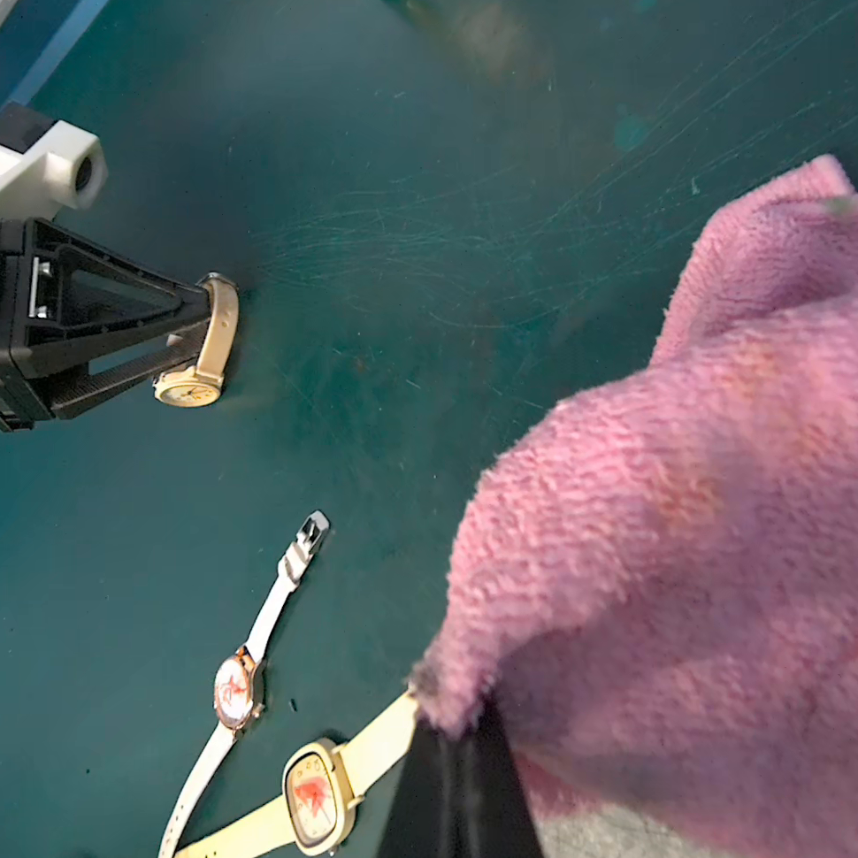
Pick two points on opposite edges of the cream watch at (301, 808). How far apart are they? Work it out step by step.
Physical span ≈ 3.2 cm
Edges: (282, 785), (335, 848)
Span in the image = √((335 − 282)² + (848 − 785)²) = 82 px
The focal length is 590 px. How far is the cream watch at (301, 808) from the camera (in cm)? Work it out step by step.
Distance = focal length × physical span ÷ span in the image = 590 × 3.2 ÷ 82 = 23.0 cm
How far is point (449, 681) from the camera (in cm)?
7.8
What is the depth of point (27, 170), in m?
0.27
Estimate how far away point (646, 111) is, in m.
0.21
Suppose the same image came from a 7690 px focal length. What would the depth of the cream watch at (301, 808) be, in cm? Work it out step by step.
Distance = focal length × physical span ÷ span in the image = 7690 × 3.2 ÷ 82 = 300.1 cm
